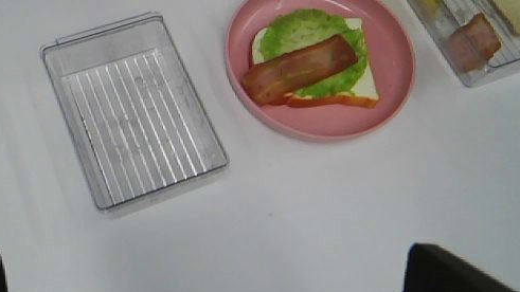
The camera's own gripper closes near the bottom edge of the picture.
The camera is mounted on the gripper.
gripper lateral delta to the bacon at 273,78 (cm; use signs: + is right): 8
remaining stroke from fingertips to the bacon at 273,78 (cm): 44
